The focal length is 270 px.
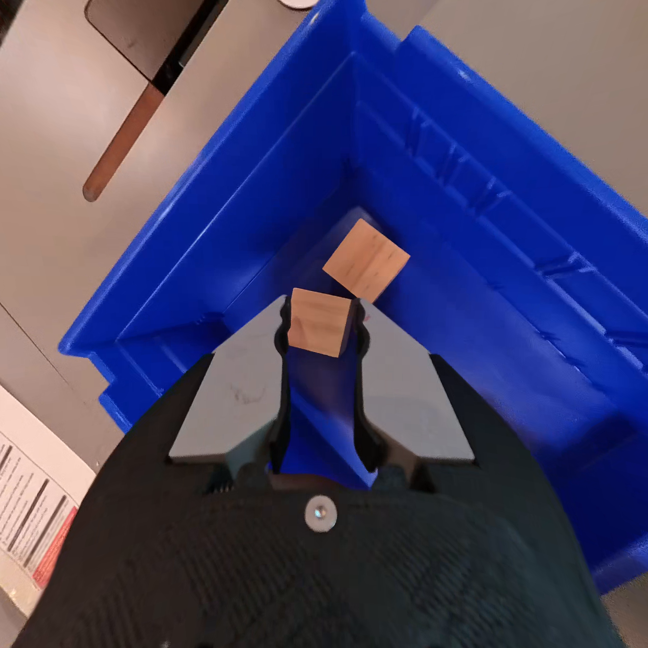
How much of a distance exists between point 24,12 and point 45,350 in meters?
0.318

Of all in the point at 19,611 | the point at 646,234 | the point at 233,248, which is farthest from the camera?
the point at 19,611

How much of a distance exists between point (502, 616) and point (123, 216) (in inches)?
12.88

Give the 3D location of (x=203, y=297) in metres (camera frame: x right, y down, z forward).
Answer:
(-0.087, -0.019, 0.197)

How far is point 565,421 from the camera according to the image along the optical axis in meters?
0.186

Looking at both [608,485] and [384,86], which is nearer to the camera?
[384,86]

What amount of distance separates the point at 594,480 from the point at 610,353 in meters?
0.095

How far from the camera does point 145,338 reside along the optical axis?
179mm

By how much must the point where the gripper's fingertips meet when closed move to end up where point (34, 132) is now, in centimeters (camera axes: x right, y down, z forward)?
(-27.8, -16.9, 10.9)

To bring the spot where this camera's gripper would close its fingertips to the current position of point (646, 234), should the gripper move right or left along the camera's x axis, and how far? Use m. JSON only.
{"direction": "right", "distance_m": 0.105}

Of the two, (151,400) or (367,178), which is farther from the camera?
(367,178)

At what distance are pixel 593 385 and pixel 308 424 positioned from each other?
20.1 centimetres

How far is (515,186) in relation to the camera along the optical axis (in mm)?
112

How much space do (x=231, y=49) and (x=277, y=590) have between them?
0.319 m

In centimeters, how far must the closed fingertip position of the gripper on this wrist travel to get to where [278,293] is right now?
7.8

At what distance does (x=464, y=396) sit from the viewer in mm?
78

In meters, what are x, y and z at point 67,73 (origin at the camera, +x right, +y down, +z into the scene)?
(-0.235, -0.230, 0.249)

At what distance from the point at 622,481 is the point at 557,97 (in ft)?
0.797

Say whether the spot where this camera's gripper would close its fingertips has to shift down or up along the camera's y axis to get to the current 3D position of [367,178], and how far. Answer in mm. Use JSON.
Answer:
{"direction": "up", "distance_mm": 93}

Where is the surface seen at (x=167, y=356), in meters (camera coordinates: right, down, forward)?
(-0.105, 0.022, 0.183)

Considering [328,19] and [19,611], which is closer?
[328,19]

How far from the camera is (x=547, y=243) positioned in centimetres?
12.1

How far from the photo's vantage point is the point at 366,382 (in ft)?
0.271

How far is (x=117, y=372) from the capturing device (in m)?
0.152

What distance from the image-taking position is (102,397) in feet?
0.457

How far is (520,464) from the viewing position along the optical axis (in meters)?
0.062

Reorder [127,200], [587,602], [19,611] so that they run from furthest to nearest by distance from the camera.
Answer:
[19,611] → [127,200] → [587,602]
